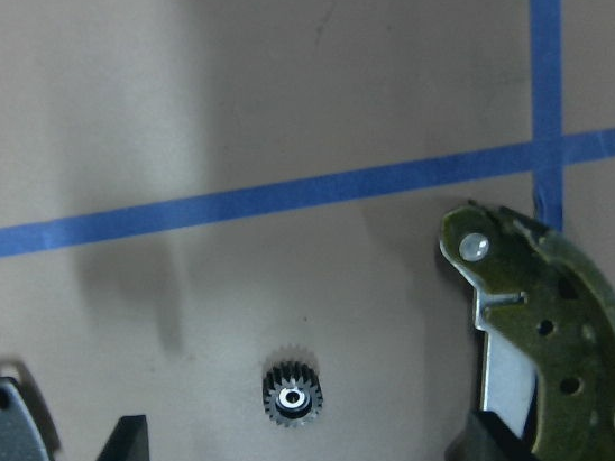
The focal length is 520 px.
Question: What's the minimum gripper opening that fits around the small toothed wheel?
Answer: 21 mm

